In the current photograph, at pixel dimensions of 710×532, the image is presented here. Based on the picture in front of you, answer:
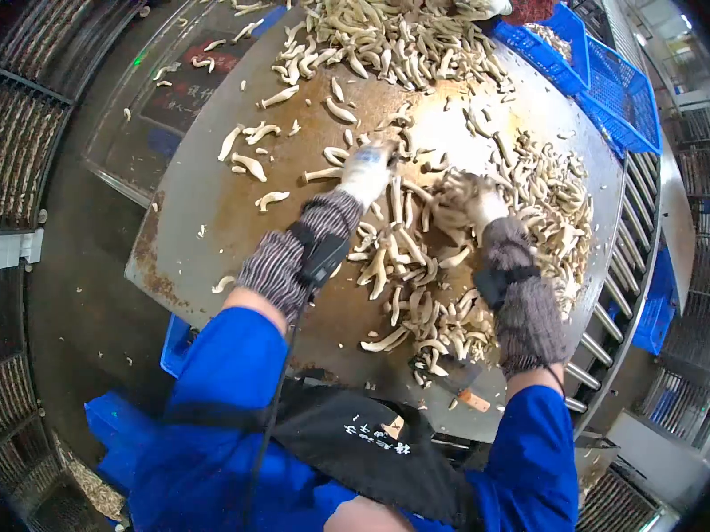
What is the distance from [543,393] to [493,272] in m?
0.207

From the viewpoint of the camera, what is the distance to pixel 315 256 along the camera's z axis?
0.347 m

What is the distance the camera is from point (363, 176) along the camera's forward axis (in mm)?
423

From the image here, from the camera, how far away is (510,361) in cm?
33.5

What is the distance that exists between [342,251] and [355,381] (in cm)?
36.8

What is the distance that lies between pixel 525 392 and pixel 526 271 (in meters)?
0.183

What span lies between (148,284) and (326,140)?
20.73 inches

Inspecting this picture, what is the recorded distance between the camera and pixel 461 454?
2.119 ft

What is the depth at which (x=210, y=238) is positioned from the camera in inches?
20.30

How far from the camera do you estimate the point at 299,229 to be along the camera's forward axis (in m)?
0.382

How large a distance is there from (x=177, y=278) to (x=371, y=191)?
0.455m

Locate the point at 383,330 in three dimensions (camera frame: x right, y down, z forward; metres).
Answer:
(0.062, 0.138, 0.568)

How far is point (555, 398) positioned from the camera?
0.241 meters

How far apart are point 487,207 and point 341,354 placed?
1.398ft

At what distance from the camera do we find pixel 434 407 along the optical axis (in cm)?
61.3

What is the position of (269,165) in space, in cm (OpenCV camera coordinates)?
(-17.6, -20.8, 51.7)

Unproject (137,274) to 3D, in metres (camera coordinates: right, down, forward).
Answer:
(-0.518, 0.021, 0.493)

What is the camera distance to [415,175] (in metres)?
0.559
